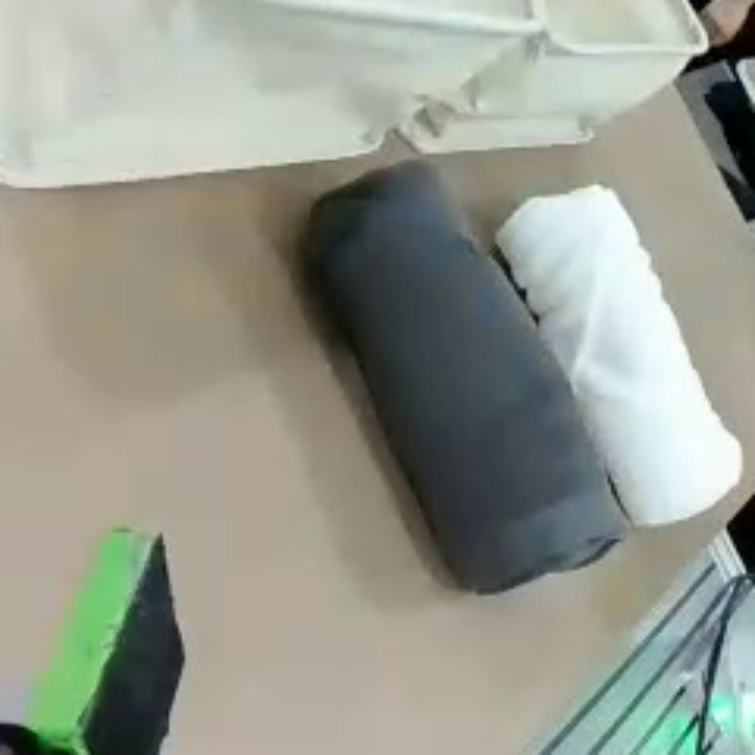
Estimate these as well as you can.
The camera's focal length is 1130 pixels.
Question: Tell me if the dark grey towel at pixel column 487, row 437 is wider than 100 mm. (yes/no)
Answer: No

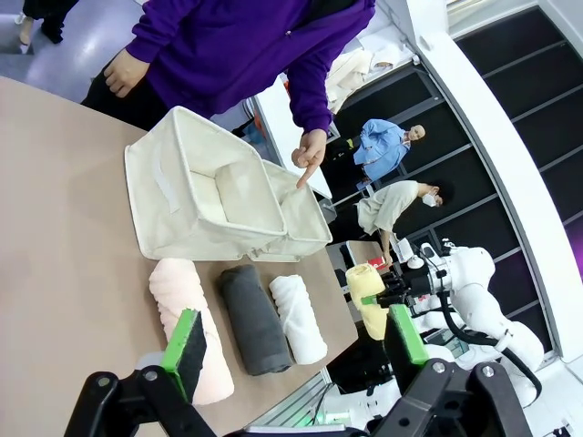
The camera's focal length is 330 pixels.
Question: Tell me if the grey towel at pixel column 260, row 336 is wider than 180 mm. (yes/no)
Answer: No

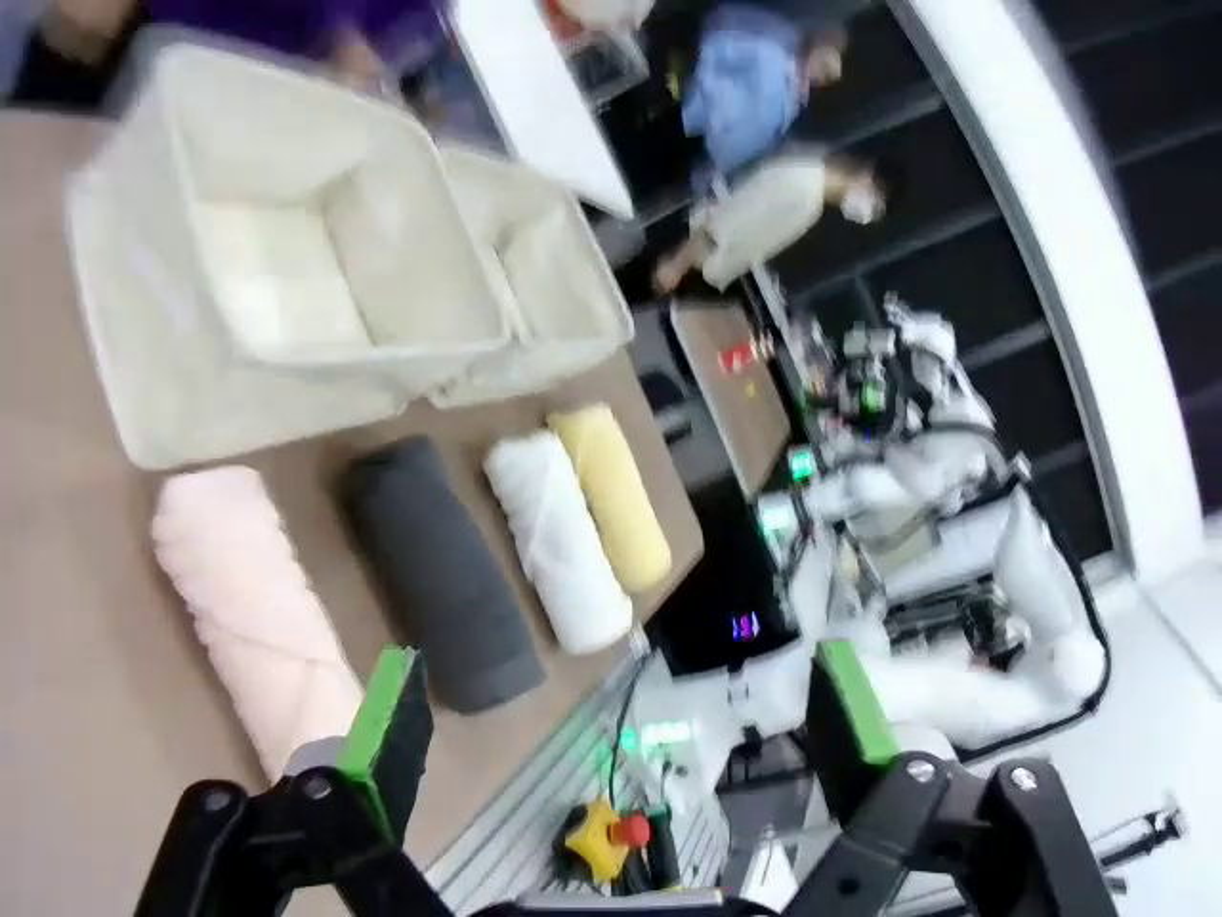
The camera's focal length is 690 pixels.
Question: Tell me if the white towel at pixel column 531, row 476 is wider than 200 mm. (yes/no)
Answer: No

